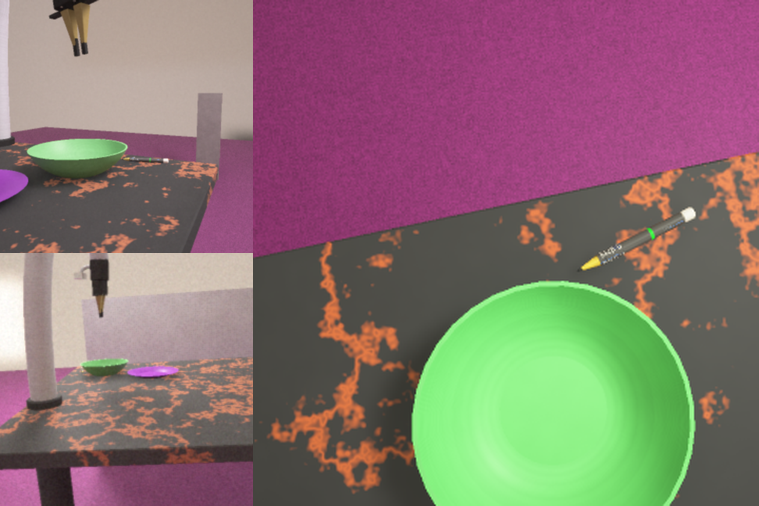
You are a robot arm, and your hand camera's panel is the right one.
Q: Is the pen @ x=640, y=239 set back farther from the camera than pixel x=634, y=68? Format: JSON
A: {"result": false}
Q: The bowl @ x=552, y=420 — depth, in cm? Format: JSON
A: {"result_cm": 33.3}
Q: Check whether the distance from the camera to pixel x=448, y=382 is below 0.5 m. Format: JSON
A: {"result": true}
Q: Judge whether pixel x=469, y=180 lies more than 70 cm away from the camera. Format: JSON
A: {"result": true}
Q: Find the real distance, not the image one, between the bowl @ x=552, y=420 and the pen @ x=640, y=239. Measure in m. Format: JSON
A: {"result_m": 0.151}
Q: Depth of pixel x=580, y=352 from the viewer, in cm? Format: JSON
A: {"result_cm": 33.8}
